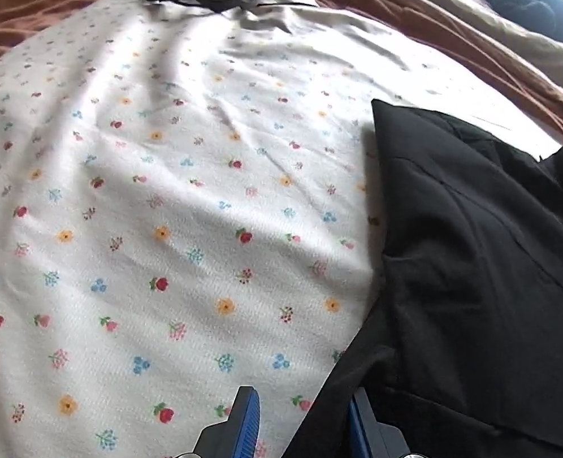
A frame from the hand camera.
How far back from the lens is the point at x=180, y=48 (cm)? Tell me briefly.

Around 25.8 cm.

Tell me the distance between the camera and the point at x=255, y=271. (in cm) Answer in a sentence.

That's 15.2 cm.

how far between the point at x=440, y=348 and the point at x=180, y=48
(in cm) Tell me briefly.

Close to 28.6 cm.

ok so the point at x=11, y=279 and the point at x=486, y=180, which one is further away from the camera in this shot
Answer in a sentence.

The point at x=486, y=180, it's more distant.

